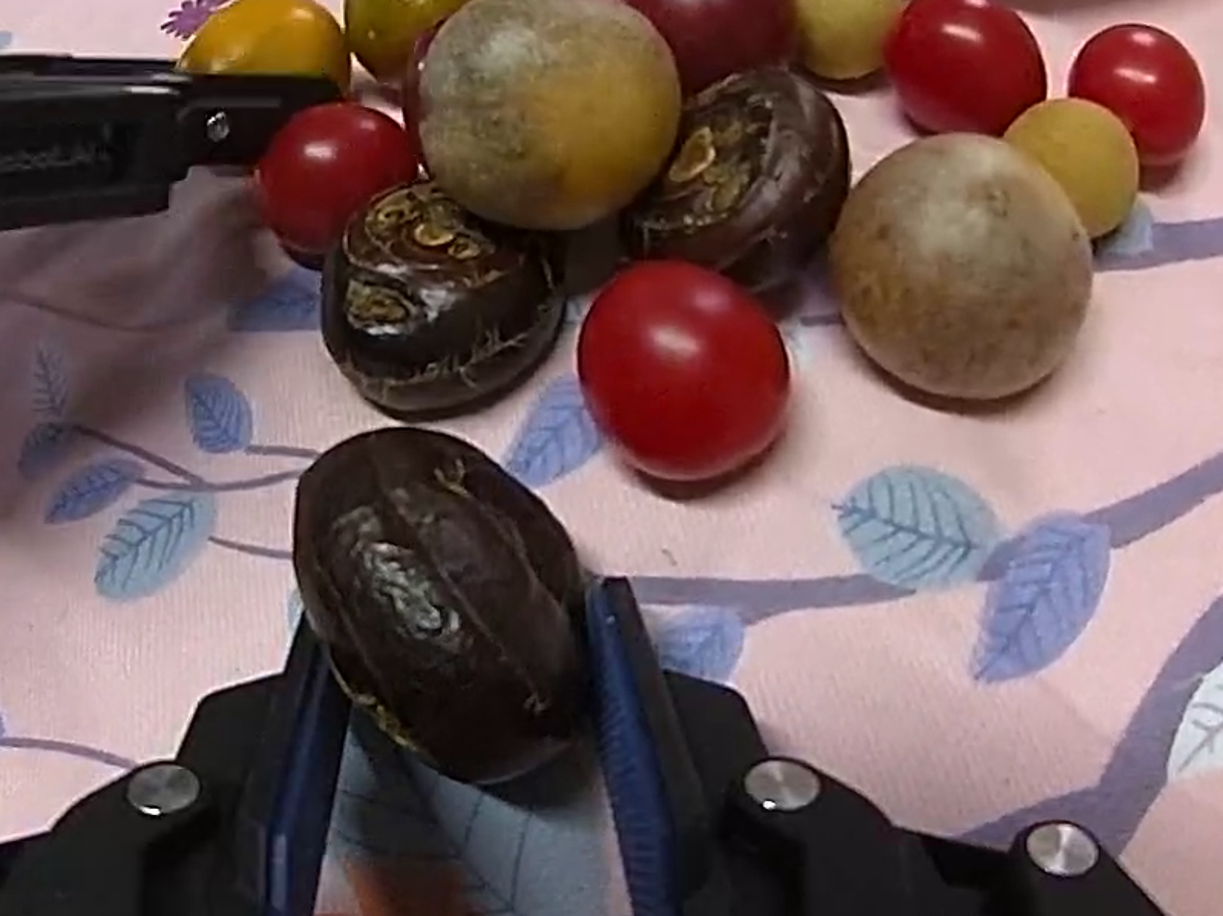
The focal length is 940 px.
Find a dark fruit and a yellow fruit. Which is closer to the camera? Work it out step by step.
Dark fruit: pixel (440, 585), depth ≈ 9.8 cm
Yellow fruit: pixel (270, 32), depth ≈ 18.8 cm
Comparison: 9.8 < 18.8
Closer to the camera: dark fruit
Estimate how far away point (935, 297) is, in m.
0.117
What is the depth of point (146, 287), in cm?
19.6
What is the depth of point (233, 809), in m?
0.079
